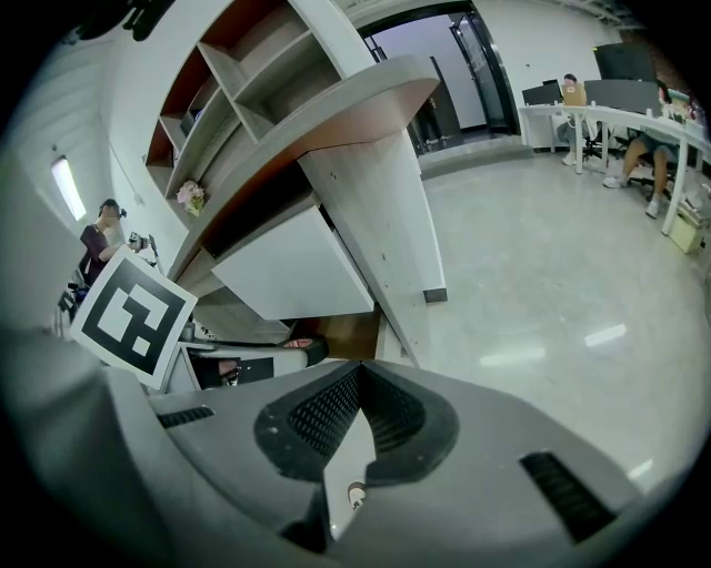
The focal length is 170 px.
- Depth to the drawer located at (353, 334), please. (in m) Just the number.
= 0.302
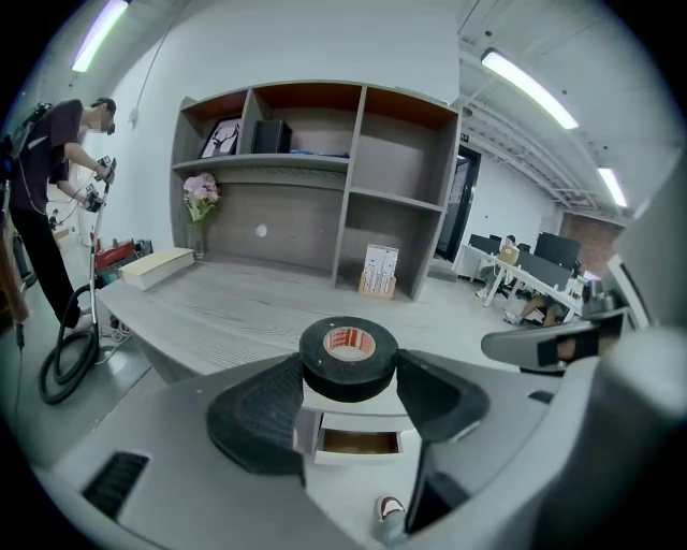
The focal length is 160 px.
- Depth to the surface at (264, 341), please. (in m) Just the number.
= 0.248
